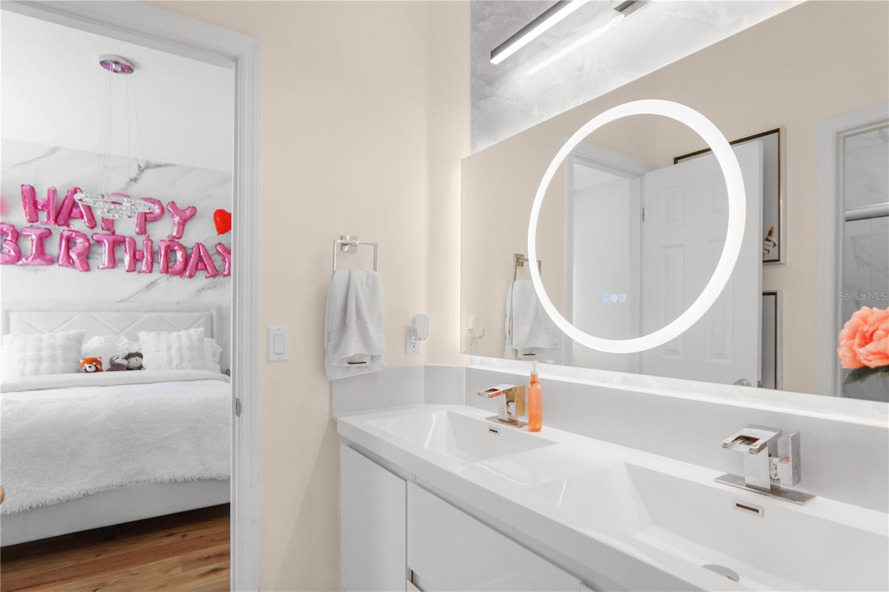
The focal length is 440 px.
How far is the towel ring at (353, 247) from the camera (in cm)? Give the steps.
Endpoints: (332, 253), (378, 253)
Physical size ≈ 16.1 cm
Size in pixels = 378 - 332 = 46 px
Depth = focal length · physical size / size in pixels = 440 · 16.1 / 46 = 154.0 cm
